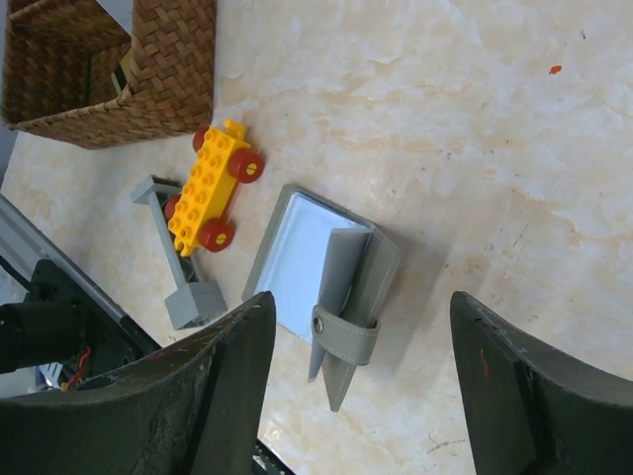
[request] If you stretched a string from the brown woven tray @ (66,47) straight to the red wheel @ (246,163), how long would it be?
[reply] 28.0 centimeters
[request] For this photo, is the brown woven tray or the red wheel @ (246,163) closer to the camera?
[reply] the red wheel
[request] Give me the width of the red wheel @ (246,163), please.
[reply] 2.7 centimeters
